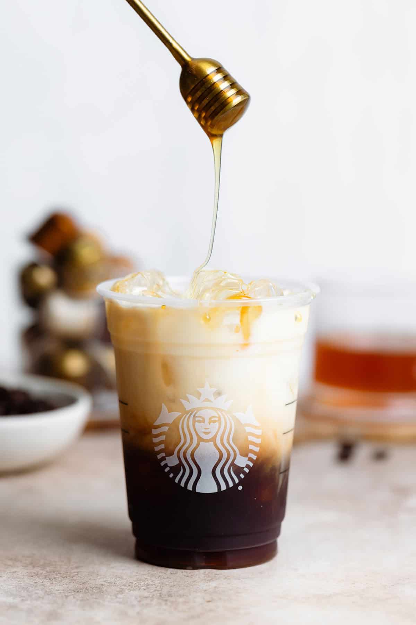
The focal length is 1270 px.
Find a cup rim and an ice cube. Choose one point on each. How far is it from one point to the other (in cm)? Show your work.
Cup rim: pixel (278, 302), depth ~ 56.6 cm
Ice cube: pixel (144, 284), depth ~ 59.7 cm
Offset across the image ~ 6.2 cm
Depth offset = 59.7 - 56.6 = 3.1 cm
Distance = sqrt(offset across the image**2 + depth offset**2) = sqrt(6.2**2 + 3.1**2) = 6.9 cm
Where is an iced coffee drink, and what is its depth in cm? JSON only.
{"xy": [206, 410], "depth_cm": 56.7}
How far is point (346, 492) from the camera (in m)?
0.73
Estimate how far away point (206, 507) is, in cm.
57.7
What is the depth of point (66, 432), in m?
0.74
